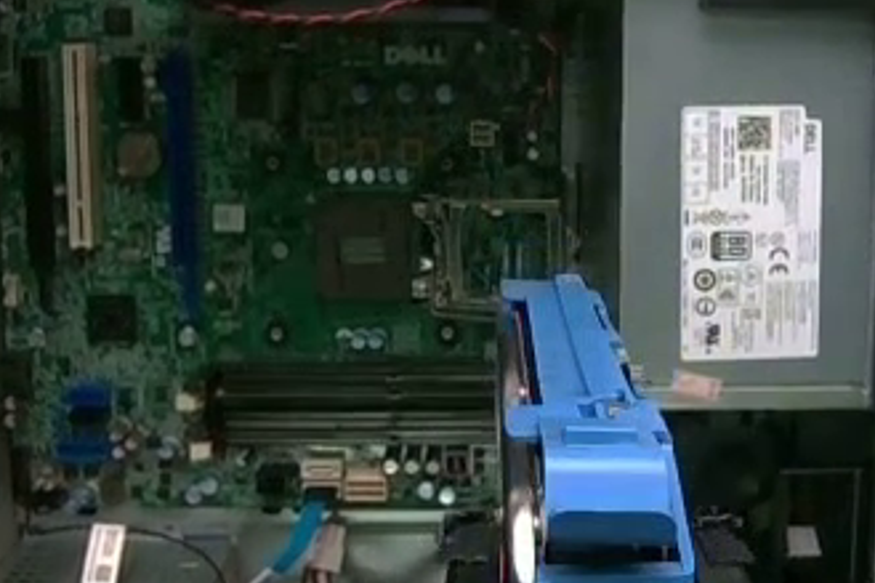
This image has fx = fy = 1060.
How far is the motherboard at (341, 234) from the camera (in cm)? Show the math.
Real size ≈ 24.3 cm
Opposite edges: (1, 234), (565, 234)
Size in pixels = 565 - 1 = 564 px
Distance = focal length * real size / size in pixels = 1060 * 24.3 / 564 = 45.7 cm
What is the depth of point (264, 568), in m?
0.46
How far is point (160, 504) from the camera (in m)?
0.47
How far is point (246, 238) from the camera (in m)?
0.46
